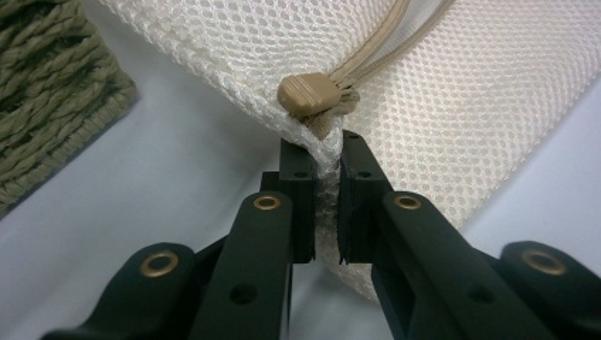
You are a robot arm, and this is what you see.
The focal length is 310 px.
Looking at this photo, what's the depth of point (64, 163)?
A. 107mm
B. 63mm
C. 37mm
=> A.
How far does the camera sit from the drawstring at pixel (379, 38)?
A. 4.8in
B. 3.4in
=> A.
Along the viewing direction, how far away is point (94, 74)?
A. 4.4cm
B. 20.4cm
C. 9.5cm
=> C.
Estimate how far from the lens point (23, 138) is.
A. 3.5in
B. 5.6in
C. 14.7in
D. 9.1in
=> A.
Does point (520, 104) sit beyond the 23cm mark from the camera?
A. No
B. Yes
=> A.
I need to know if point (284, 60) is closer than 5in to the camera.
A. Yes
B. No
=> A.
